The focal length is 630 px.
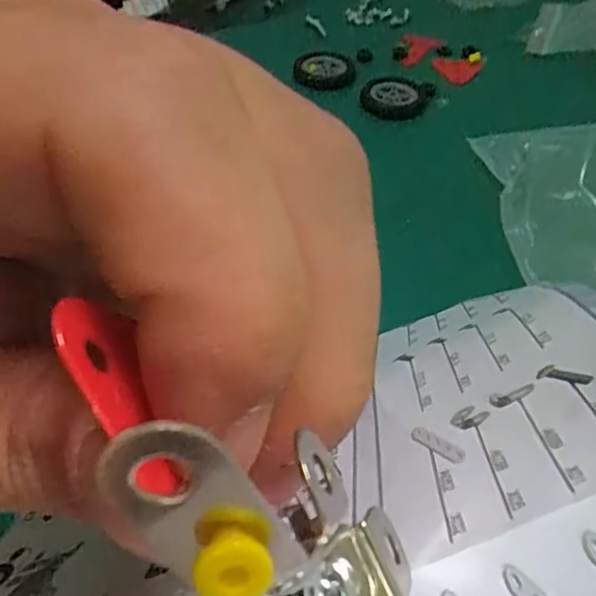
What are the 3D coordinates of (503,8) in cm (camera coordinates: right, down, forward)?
(14.7, -20.8, 45.3)

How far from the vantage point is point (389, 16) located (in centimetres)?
44.9

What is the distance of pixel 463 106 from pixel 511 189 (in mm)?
96

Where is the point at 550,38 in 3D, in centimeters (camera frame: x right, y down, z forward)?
(16.9, -17.3, 42.2)

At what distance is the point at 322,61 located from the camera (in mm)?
394

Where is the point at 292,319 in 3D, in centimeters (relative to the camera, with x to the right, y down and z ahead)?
(-0.1, 0.2, 6.6)

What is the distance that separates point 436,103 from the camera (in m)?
0.37

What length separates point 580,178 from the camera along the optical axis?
11.94 inches

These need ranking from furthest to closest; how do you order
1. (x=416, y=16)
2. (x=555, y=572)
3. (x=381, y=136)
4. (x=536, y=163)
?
(x=416, y=16) → (x=381, y=136) → (x=536, y=163) → (x=555, y=572)

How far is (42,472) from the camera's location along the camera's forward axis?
79 millimetres

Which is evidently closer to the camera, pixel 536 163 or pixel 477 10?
pixel 536 163

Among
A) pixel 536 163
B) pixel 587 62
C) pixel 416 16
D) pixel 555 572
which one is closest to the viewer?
pixel 555 572

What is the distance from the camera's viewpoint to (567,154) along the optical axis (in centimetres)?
30.9

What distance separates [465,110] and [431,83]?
0.091ft

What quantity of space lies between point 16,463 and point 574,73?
1.364 ft

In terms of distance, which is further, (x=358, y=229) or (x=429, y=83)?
(x=429, y=83)

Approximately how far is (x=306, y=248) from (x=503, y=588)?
4.4 cm

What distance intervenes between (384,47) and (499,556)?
1.311ft

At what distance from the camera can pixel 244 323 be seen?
61 mm

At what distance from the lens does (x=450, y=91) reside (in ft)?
1.26

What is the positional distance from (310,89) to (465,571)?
351 millimetres

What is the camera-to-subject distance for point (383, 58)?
15.95 inches
